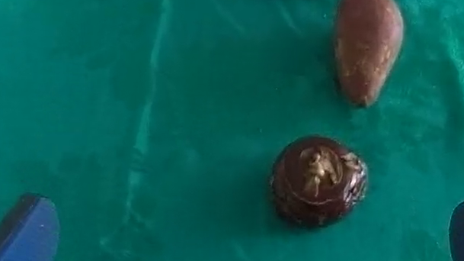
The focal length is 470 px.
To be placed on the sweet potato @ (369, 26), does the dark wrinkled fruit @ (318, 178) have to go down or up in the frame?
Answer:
up
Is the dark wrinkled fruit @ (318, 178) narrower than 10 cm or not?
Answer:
yes
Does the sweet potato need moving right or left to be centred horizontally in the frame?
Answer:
left
